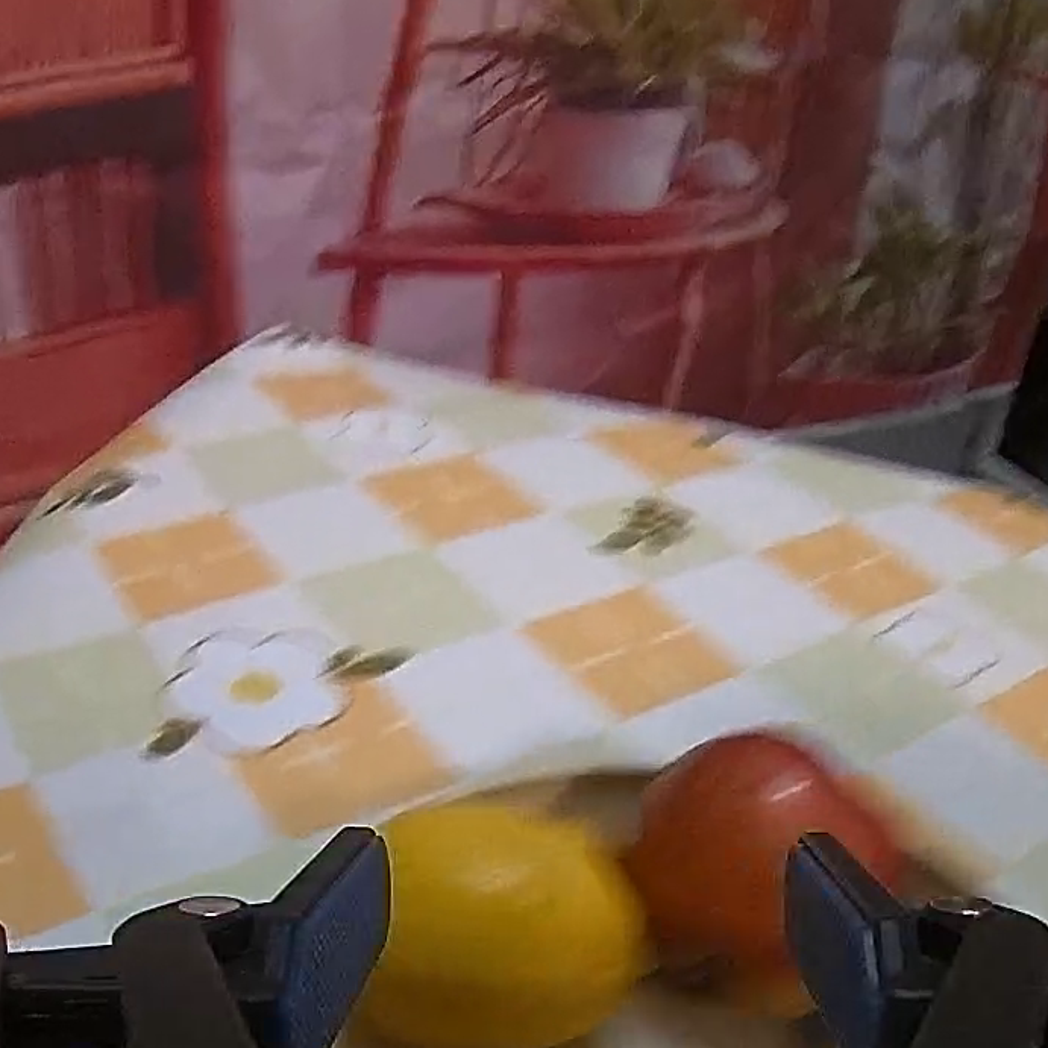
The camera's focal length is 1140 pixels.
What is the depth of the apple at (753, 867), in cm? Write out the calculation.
Physical span ≈ 5.9 cm
Opposite edges: (666, 974), (832, 772)
Span in the image = √((832 − 666)² + (974 − 772)²) = 261 px
Distance from the camera = focal length × physical span / span in the image = 1140 × 5.9 / 261 = 25.8 cm
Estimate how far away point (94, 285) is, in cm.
65.7
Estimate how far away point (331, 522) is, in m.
0.423
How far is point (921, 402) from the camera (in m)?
1.262
